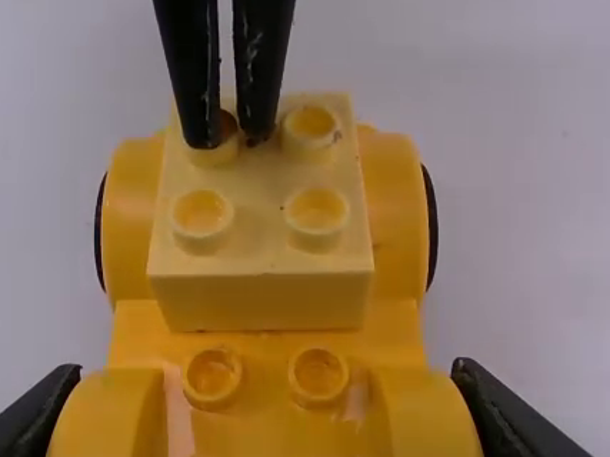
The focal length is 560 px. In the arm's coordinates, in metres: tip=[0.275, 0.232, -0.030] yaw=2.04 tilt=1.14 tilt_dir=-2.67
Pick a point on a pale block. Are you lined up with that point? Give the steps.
Pale block: at (263, 292)
Where the gripper would land if lowered vertically: (268, 394)
Error right in the picture ≈ -0.001 m
Error up in the picture ≈ 0.007 m
Picture right, in the arm's axes = (cos(yaw), sin(yaw)) = (cos(2.04), sin(2.04)) = (-0.452, 0.892)
Picture up, in the arm's axes = (-sin(yaw), cos(yaw)) = (-0.892, -0.452)
Move = error right · picture right + error up · picture up = -0.001 · (-0.452, 0.892) + 0.007 · (-0.892, -0.452) = (-0.006, -0.004) m
New position = tip + move = (0.275, 0.232) + (-0.006, -0.004) = (0.269, 0.228) m
Distance to move = √((-0.006)² + (-0.004)²) = 0.007 m
Lined up (within 0.02 m)? 0.007 < 0.02, so yes
